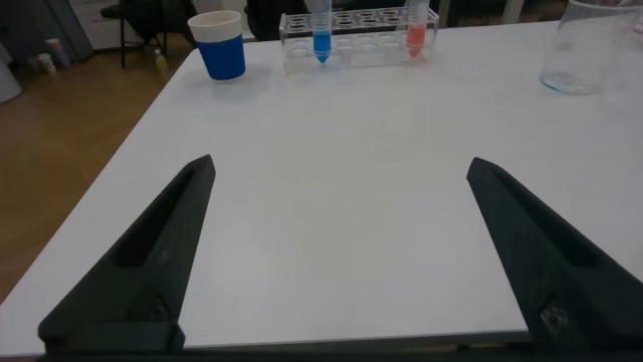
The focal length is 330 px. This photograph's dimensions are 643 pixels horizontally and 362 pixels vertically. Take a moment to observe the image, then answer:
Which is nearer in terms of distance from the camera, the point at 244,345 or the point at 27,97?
the point at 244,345

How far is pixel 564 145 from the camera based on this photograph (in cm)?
34.9

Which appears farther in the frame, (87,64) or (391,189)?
(87,64)

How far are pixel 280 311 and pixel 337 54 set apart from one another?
1.371 ft

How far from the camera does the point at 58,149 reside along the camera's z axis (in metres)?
1.730

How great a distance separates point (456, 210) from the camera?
291 mm

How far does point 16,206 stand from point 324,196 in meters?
1.714

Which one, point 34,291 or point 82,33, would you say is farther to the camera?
point 82,33

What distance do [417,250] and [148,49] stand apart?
3197 mm

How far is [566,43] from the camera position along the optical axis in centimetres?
39.8

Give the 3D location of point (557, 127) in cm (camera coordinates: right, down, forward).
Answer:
(28.1, -6.1, 37.5)

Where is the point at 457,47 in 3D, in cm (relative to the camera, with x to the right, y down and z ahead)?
(24.7, -23.0, 56.2)

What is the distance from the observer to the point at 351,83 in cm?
48.6

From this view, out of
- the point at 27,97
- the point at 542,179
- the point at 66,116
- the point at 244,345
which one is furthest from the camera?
the point at 27,97

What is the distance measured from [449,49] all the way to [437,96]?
0.553 ft

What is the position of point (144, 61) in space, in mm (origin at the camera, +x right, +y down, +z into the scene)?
(-1379, -945, 2583)

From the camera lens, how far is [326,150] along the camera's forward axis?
14.49 inches

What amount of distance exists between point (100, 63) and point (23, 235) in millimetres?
1880

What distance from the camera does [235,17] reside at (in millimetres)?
485

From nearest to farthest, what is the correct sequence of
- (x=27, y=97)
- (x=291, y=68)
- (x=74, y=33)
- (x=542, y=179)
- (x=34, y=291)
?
(x=34, y=291) < (x=542, y=179) < (x=291, y=68) < (x=27, y=97) < (x=74, y=33)

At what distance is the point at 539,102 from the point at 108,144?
1929mm

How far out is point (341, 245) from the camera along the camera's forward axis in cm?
27.1

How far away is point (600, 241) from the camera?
258 millimetres
